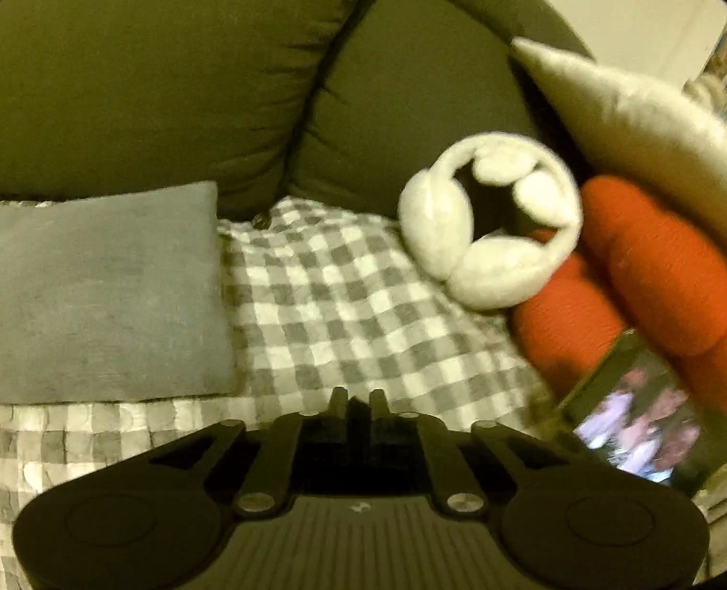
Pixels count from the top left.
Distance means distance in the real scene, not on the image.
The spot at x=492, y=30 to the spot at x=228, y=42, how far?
Straight-line distance, the spot at x=492, y=30 to the spot at x=228, y=42: 321 millimeters.
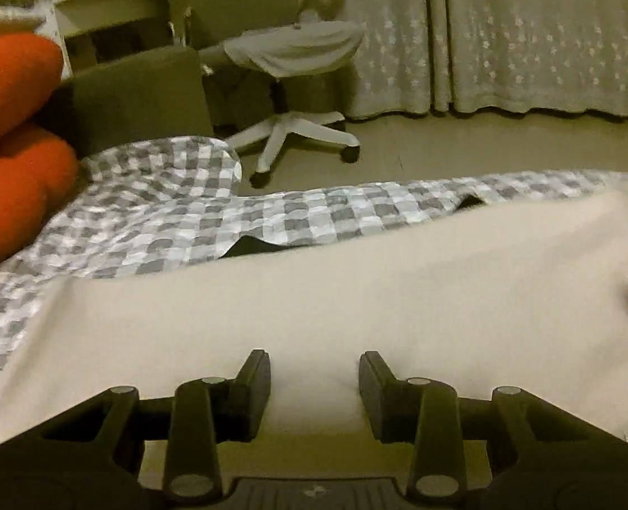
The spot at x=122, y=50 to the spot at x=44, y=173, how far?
Straight-line distance, the spot at x=122, y=50 to the spot at x=44, y=173: 1475 millimeters.
